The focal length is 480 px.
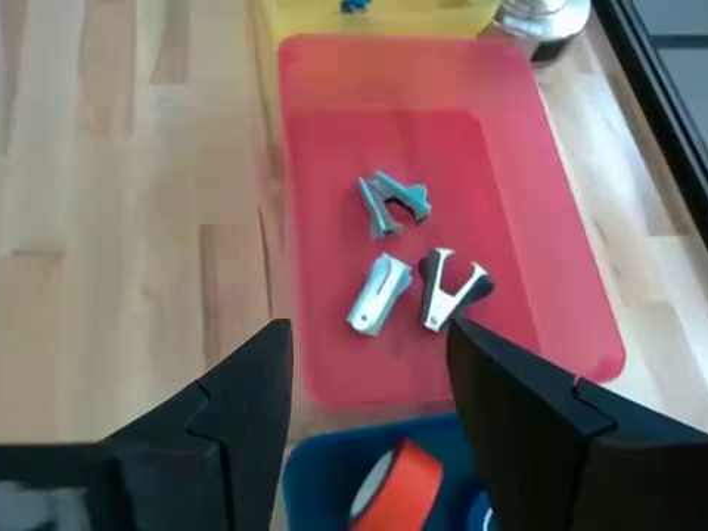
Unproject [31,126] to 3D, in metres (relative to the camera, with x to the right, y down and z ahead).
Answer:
(-0.238, -0.103, 0.343)

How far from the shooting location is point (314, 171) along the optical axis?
367mm

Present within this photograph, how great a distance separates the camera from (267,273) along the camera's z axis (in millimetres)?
329

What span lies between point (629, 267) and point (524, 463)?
350 mm

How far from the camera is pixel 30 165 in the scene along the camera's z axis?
0.331 meters

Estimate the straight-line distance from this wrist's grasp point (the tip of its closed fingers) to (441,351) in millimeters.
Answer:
227

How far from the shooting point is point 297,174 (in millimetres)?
363

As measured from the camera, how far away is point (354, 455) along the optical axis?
0.291 m

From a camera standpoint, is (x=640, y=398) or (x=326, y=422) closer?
(x=326, y=422)

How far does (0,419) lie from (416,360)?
0.831ft

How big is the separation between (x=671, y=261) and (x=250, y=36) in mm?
393

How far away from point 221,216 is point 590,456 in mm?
310

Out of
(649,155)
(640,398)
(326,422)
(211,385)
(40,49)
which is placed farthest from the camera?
(649,155)

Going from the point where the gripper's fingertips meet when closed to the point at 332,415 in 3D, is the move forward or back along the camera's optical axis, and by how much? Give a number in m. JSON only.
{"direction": "forward", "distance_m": 0.191}

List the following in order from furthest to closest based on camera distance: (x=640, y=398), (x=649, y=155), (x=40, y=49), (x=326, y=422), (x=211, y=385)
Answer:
(x=649, y=155) → (x=40, y=49) → (x=640, y=398) → (x=326, y=422) → (x=211, y=385)

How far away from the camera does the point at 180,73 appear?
1.253 ft

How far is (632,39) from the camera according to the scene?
457 mm

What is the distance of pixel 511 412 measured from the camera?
84mm

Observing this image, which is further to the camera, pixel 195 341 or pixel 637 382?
pixel 637 382

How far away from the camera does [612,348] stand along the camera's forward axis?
0.284 meters

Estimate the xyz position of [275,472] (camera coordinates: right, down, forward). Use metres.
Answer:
(-0.014, 0.037, 0.086)

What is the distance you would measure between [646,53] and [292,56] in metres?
0.337

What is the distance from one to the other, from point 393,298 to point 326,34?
189 mm

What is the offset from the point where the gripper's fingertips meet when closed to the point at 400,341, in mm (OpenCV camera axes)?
(25, 33, 216)

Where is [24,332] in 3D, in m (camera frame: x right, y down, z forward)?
(-0.205, 0.042, 0.289)

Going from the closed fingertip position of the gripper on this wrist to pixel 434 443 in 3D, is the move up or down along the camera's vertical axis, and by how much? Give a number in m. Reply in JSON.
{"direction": "down", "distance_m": 0.093}

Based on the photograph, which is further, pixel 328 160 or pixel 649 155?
pixel 649 155
